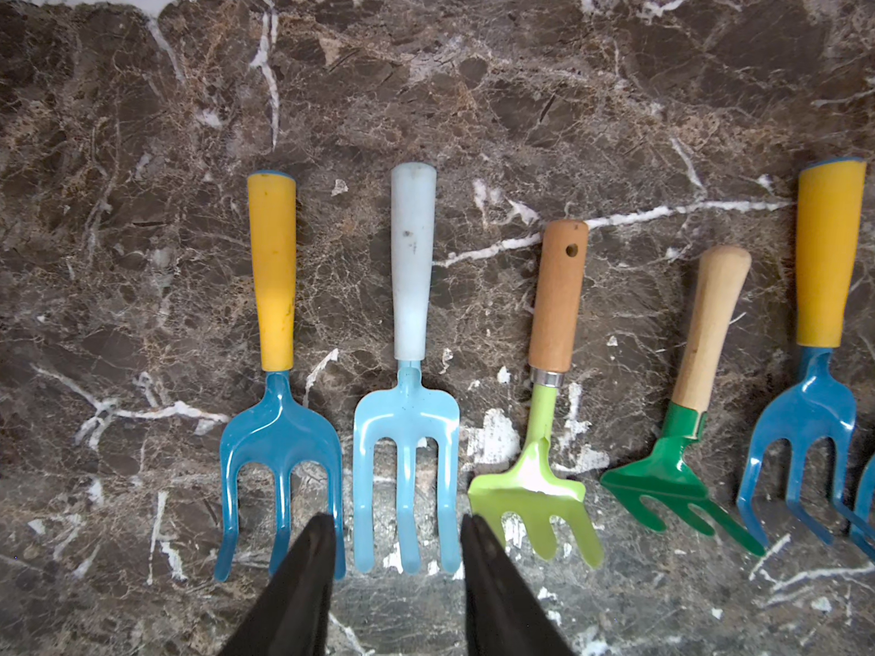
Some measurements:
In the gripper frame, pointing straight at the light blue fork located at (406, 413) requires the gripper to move down.
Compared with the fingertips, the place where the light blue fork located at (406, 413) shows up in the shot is higher.
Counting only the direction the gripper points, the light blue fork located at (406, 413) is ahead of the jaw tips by 4.3in.
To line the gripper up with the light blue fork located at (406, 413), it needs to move 0.2in to the right.
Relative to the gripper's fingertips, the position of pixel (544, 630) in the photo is lower.
